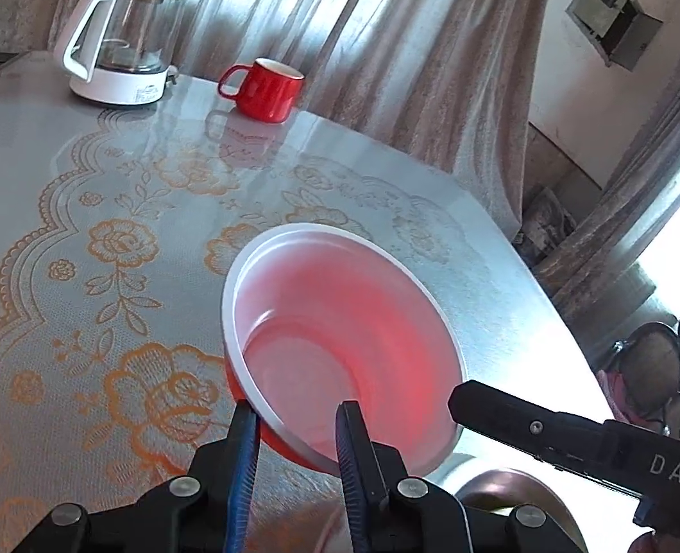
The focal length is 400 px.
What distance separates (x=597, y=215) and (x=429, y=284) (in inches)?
83.75

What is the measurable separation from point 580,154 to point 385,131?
1.531 m

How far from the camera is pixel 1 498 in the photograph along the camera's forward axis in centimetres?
10.7

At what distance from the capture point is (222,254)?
304mm

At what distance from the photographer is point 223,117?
19.65 inches

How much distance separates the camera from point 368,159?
2.131 feet

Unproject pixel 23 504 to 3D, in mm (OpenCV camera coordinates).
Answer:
(-141, 101, 112)

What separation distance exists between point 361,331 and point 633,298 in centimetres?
231.4

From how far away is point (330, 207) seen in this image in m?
0.451

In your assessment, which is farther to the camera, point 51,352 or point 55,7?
point 55,7

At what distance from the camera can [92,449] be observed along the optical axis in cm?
15.2

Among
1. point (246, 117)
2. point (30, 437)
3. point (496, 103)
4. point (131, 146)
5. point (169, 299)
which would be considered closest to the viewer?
point (30, 437)

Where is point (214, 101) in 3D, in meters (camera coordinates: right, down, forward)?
(-0.180, -0.267, 0.532)

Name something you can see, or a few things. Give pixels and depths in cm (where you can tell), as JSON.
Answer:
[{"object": "glass kettle", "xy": [125, 45]}, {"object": "red plastic bowl", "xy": [331, 334], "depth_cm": 20.5}, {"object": "red mug", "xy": [263, 86], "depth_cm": 51.8}]

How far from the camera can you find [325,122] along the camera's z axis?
0.688 metres

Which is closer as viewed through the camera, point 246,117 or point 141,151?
point 141,151

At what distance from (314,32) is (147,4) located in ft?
4.286

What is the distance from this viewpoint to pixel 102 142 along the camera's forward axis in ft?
1.087
